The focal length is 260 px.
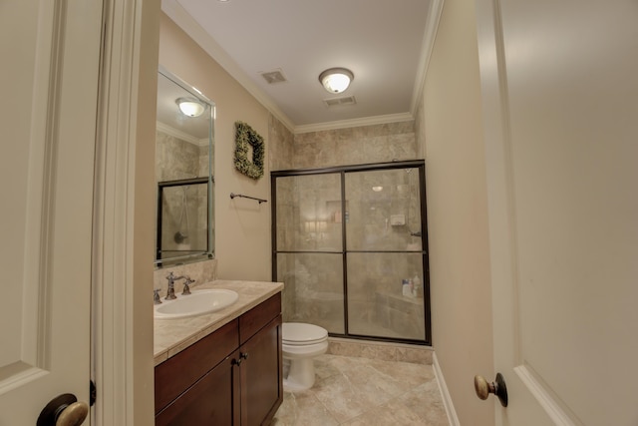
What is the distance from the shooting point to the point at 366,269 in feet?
9.70

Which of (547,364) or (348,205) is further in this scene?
(348,205)

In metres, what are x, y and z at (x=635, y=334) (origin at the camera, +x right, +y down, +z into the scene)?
(0.34, 0.13, 0.28)

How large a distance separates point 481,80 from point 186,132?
172cm

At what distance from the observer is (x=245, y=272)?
91.0 inches

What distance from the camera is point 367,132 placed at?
336cm

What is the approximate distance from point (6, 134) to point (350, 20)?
193 cm

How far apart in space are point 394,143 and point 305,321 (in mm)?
2455

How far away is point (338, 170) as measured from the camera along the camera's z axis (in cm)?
293

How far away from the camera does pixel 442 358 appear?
200 cm

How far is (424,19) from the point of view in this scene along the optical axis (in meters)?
1.77

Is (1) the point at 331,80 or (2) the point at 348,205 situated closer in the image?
(1) the point at 331,80

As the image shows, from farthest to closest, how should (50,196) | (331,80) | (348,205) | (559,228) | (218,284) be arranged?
(348,205), (331,80), (218,284), (50,196), (559,228)

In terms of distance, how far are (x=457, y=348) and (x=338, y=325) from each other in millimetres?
1572

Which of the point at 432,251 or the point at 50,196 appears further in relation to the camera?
the point at 432,251

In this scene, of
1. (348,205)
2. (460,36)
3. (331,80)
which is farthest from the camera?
(348,205)

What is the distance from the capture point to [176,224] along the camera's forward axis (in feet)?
5.44

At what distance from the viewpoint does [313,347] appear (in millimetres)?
2072

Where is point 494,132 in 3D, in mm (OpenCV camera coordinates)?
(409, -188, 602)

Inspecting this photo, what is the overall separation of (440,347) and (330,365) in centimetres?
101

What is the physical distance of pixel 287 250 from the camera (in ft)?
9.93

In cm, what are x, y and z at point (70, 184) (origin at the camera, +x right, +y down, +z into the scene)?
(-49, -6, 52)

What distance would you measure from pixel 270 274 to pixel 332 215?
38.4 inches
